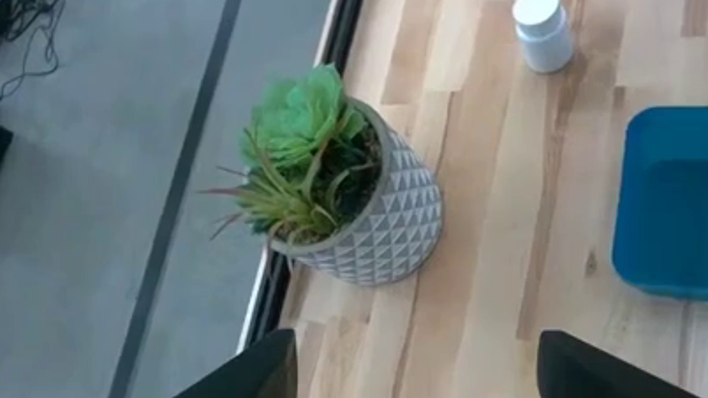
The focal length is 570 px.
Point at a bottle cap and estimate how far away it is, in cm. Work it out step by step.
Location: (536, 9)
Edges: (513, 11), (560, 11)
Span in the image = 560 - 513 = 47 px
Real span ~ 3.7 cm
Depth = focal length * real span / span in the image = 570 * 3.7 / 47 = 44.9 cm
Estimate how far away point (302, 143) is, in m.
0.410
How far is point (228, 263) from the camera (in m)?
1.730
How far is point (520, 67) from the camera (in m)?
0.523
